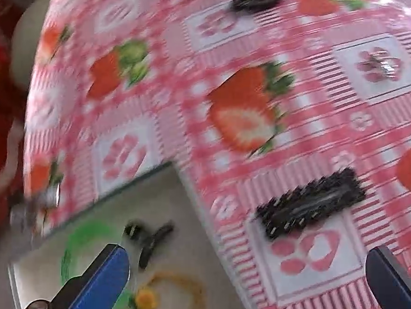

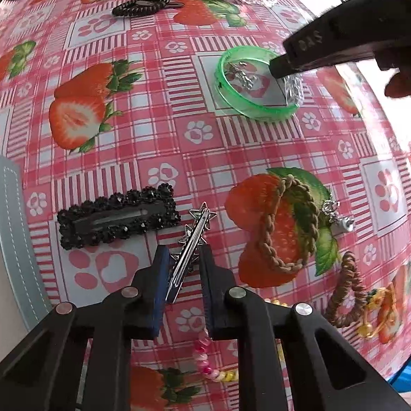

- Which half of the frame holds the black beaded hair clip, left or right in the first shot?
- Right.
